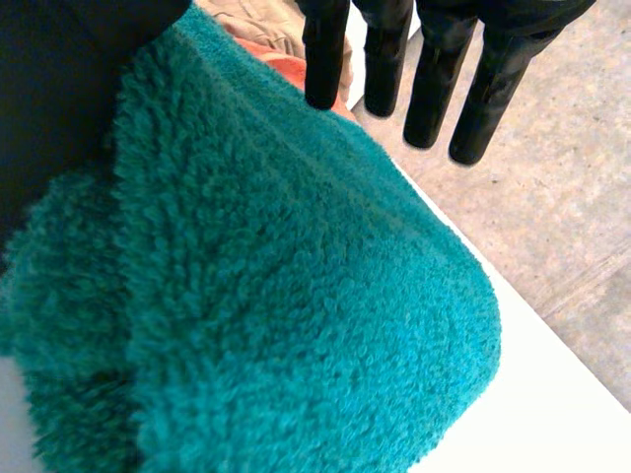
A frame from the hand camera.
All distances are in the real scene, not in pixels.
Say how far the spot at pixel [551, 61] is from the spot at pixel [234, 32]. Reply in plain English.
The Euclidean distance from the spot at pixel [551, 61] to the spot at pixel [234, 32] measures 0.536 meters.
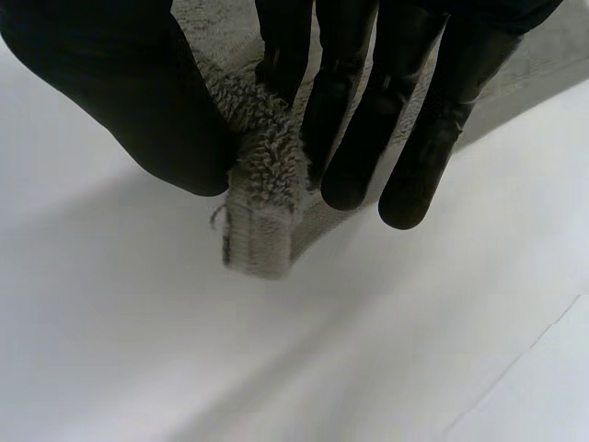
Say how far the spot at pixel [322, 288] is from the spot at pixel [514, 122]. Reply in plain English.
The Euclidean distance from the spot at pixel [322, 288] to the spot at pixel [514, 122] measures 0.184 meters.
